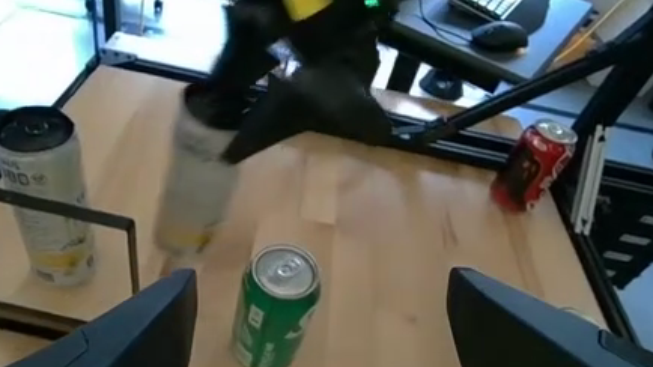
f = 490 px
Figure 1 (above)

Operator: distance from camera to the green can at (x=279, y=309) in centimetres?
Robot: 36.9 cm
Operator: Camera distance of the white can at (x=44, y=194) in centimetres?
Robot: 32.2 cm
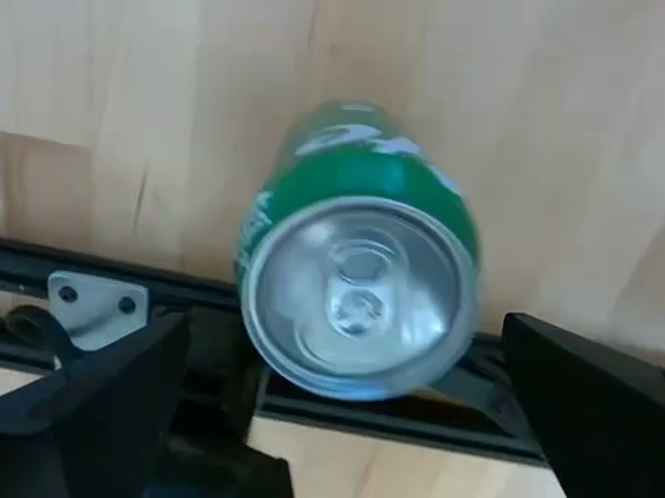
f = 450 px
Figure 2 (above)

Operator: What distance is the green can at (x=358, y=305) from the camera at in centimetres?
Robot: 11.3 cm
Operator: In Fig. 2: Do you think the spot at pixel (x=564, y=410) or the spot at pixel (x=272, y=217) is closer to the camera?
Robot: the spot at pixel (x=564, y=410)
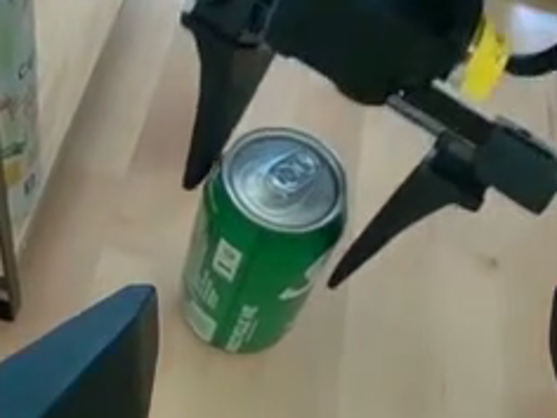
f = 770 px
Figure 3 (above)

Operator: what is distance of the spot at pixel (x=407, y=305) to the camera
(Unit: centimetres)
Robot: 45.0 cm
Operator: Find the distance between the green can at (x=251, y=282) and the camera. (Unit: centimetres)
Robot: 33.8 cm
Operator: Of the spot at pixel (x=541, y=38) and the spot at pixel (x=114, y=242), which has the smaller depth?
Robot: the spot at pixel (x=114, y=242)
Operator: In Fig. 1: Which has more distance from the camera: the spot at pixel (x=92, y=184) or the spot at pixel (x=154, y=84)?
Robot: the spot at pixel (x=154, y=84)
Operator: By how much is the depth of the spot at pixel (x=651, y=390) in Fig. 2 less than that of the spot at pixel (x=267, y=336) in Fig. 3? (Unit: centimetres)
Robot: 31.9 cm
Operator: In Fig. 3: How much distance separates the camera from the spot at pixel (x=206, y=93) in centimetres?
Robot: 32.2 cm
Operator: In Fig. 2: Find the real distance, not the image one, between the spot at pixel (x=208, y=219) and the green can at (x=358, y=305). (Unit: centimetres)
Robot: 14.4 cm
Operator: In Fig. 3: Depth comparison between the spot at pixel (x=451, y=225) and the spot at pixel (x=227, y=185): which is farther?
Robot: the spot at pixel (x=451, y=225)
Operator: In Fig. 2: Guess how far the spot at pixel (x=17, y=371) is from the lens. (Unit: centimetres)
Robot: 25.1 cm
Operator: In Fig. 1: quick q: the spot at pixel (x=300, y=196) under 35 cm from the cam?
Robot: nope
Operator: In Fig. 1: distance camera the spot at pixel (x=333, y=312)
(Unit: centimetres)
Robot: 51.5 cm
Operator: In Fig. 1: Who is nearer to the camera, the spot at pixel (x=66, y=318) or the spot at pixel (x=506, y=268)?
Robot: the spot at pixel (x=66, y=318)
